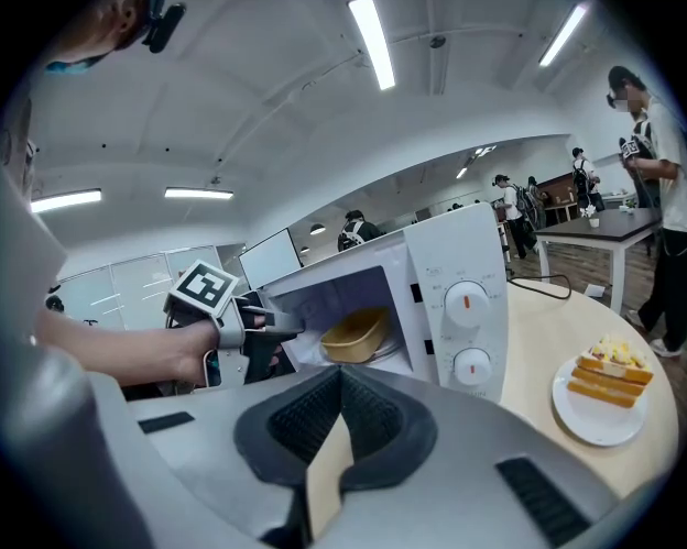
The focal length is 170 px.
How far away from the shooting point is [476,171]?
2.79m

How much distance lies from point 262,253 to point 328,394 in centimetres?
264.2

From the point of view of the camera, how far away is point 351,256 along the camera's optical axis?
8.54 inches

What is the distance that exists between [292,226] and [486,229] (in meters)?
3.56

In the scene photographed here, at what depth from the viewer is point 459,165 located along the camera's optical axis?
2764 mm

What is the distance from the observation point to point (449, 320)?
0.473 feet

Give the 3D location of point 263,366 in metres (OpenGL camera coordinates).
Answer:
(-0.119, -0.136, -0.213)

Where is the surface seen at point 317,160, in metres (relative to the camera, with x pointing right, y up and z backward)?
(-0.469, 2.090, -2.690)

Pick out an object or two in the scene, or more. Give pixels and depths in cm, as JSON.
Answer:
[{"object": "container", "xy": [356, 333], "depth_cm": 38.3}]

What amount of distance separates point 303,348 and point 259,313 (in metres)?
0.23

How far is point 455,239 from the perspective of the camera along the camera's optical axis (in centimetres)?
12.6

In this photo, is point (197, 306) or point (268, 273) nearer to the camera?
point (197, 306)

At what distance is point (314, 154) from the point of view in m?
2.67

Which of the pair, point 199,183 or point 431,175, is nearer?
point 199,183

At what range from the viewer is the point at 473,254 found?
0.393ft

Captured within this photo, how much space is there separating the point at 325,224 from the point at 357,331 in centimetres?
392.4

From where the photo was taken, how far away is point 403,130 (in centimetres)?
215.0

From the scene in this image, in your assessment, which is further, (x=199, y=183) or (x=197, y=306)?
(x=199, y=183)
